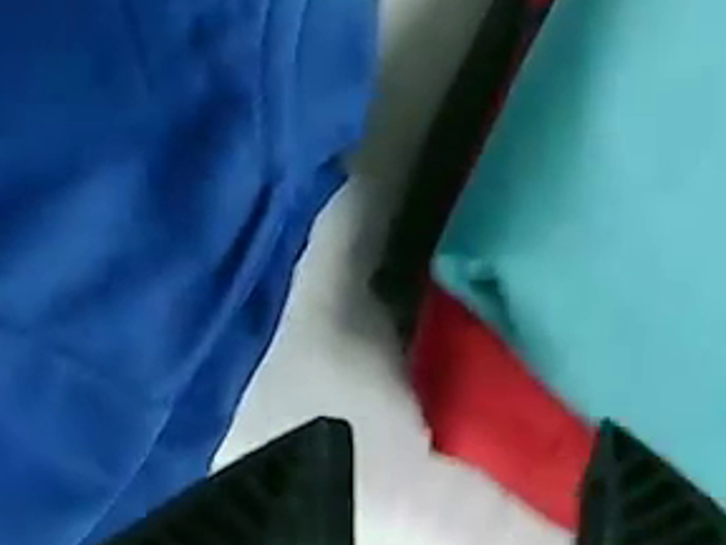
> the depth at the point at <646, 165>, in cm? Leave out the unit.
22.6
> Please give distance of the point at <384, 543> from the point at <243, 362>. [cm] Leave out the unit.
5.4
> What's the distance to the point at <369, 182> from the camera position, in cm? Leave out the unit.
26.9
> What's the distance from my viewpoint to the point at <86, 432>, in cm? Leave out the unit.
24.4
